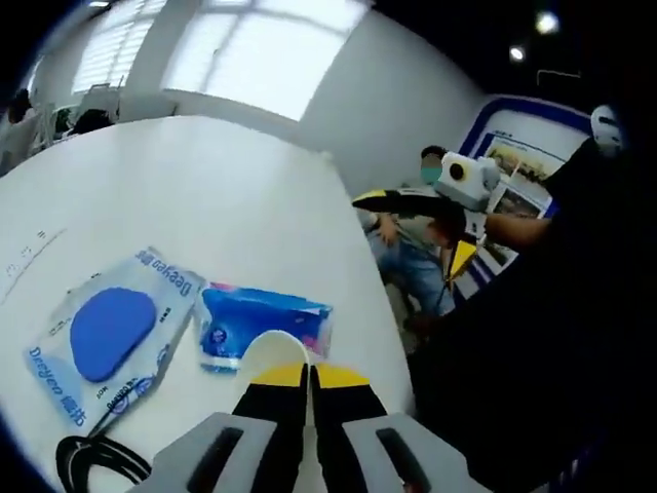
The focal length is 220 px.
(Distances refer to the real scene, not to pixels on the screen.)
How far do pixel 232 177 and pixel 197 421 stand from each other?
51.2 cm

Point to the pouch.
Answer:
[106,336]

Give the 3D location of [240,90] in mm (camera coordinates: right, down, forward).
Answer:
(-705, -1508, 1406)

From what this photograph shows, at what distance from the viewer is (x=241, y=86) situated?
138.1 centimetres

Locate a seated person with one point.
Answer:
(416,241)

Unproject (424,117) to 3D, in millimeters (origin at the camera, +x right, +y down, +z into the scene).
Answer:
(1007, -1372, 1581)

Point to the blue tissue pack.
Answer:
(264, 326)

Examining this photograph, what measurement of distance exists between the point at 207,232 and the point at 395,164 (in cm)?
206.4

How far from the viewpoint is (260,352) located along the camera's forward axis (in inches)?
6.09

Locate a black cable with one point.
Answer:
(94, 460)

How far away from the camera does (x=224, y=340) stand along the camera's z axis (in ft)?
0.60

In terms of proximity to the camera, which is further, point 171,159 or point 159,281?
point 171,159

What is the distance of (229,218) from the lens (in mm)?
356

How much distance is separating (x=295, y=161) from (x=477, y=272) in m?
1.61

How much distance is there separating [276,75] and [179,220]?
73.80 inches

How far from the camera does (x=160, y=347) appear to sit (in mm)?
151

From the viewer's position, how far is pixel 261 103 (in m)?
1.51

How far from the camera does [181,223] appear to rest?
0.29m

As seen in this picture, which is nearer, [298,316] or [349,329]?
[298,316]

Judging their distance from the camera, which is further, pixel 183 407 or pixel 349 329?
pixel 349 329

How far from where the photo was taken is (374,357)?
10.54 inches
